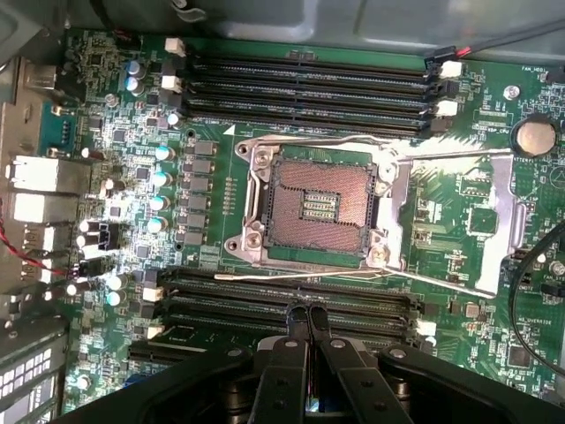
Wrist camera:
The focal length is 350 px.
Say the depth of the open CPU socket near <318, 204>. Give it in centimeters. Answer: 19.7 centimeters.
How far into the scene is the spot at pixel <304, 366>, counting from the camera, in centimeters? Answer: 9.3 centimeters.
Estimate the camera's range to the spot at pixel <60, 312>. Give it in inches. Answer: 8.2 inches.
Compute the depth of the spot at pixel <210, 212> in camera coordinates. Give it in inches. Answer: 7.9 inches.
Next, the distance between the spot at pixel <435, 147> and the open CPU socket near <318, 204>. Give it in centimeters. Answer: 7.3 centimeters.
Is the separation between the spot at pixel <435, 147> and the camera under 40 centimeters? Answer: Yes.
